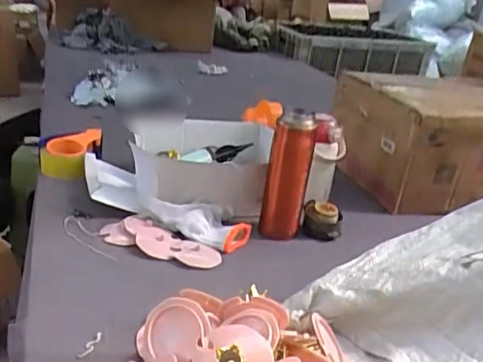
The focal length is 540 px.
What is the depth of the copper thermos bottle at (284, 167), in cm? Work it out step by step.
Edges: (299, 108), (276, 240)
Real span ≈ 23.6 cm
Span in pixels = √((299 − 276)² + (240 − 108)²) = 134 px
Distance = focal length × real span / span in pixels = 540 × 23.6 / 134 = 95.1 cm
